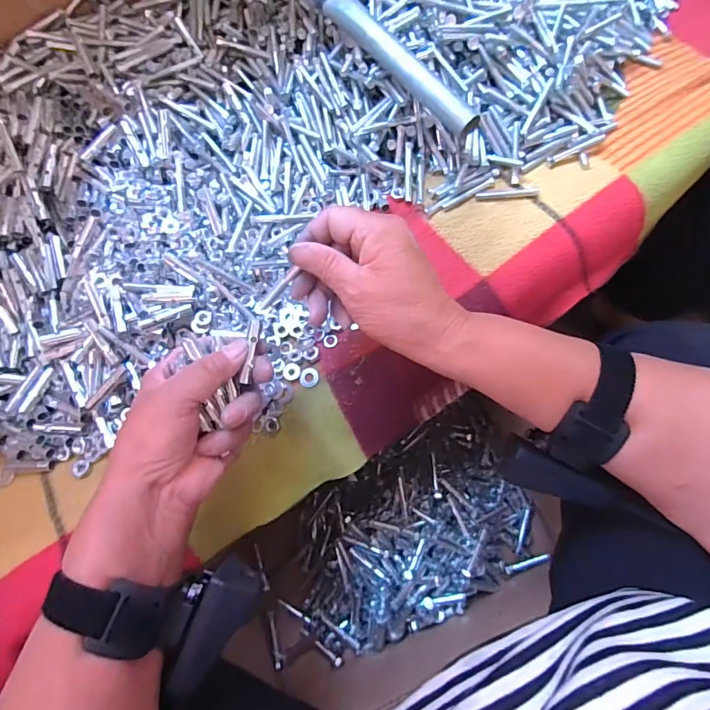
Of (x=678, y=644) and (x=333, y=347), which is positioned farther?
(x=333, y=347)

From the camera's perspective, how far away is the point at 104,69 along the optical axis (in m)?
0.405

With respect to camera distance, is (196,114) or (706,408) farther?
(196,114)

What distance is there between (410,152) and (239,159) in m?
0.169

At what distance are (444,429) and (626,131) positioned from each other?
15.77 inches

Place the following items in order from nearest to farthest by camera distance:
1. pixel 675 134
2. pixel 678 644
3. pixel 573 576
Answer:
pixel 678 644, pixel 573 576, pixel 675 134

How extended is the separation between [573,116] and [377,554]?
0.514 meters

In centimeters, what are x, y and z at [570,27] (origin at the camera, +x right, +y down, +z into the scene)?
(21.3, -32.4, 40.1)

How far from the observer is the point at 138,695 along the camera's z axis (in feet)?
0.860

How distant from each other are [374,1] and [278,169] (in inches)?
7.49

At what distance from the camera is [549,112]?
42.6 cm

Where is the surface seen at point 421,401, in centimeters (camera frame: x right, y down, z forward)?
(6.0, 4.0, 39.9)

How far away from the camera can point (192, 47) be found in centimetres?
42.6

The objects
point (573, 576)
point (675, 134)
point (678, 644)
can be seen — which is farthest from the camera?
point (675, 134)

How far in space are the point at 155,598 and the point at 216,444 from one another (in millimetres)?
89

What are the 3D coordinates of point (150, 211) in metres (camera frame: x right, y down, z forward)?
(-0.184, -0.131, 0.393)

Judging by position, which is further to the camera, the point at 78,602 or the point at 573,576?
the point at 573,576

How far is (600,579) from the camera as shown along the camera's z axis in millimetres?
338

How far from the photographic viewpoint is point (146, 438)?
270mm

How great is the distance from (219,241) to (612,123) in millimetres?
406

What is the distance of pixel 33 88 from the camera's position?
0.427 m

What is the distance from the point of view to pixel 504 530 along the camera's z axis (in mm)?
570

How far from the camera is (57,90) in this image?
437mm
